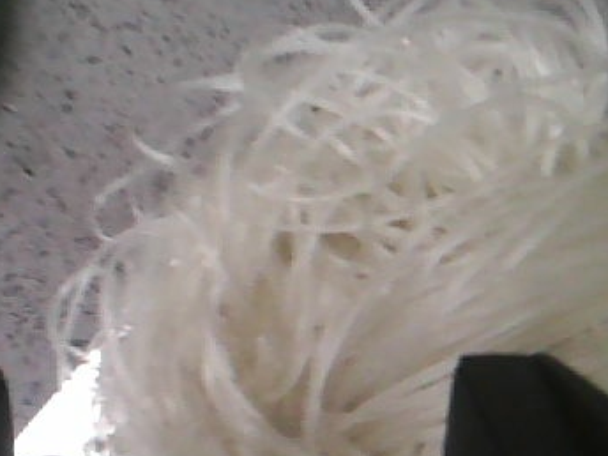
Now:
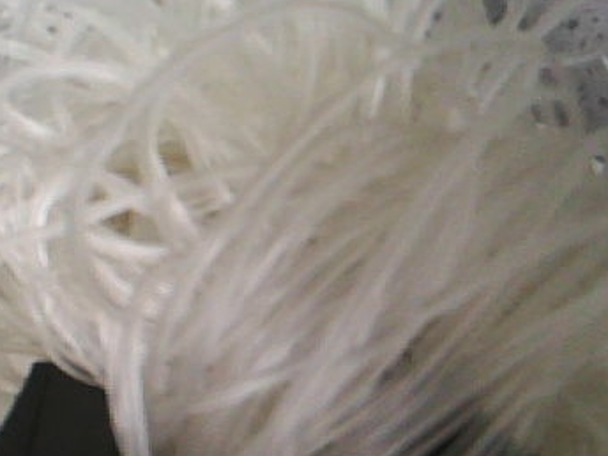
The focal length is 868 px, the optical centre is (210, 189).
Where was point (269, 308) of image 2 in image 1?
[508, 219]
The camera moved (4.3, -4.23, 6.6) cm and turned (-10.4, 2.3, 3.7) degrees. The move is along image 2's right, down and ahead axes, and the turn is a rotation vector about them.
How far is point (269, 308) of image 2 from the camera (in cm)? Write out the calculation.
In image 1: (508, 219)
Lens distortion: small
Without the rotation = (508, 219) rotated by (10.4, -2.3, -3.7) degrees = (469, 43)
Shift in y = 43 − 308 = -265 px
Pixels from centre = 43 − 189 = -146 px
Depth = (focal length × move down − pixels from centre × move ahead) / shift = (868 × (-4.23) − (-146) × 6.6) / (-265) = (-3671.64 − (-963.6)) / (-265) = -2708.04 / (-265) = 10.2 cm
